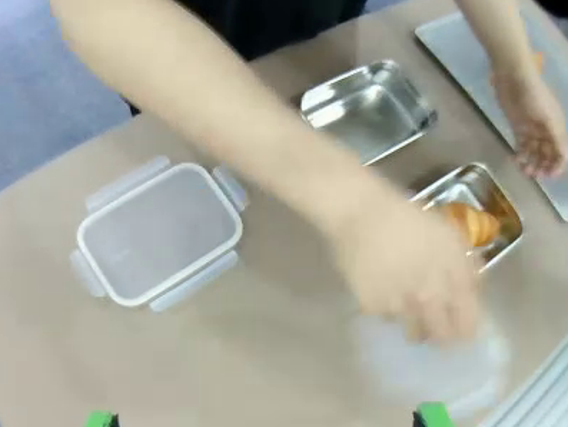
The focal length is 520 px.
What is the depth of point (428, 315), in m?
0.410
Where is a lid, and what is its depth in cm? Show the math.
Position in the image: (158, 234)
Endpoints: (95, 272), (224, 195)
Size in the image = √((224 - 95)² + (272 - 195)²) = 150 px
Physical size ≈ 18.6 cm
Distance from the camera = focal length · physical size / size in the image = 520 · 18.6 / 150 = 64.5 cm
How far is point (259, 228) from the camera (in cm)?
65.1
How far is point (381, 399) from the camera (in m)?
0.616
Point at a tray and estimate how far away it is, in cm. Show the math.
Position in the image: (371, 108)
Endpoints: (346, 73), (390, 152)
Size in the image = √((390 - 346)² + (152 - 73)²) = 90 px
Physical size ≈ 12.8 cm
Distance from the camera = focal length · physical size / size in the image = 520 · 12.8 / 90 = 74.0 cm
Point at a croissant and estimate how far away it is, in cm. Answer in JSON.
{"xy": [478, 225], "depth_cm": 65.4}
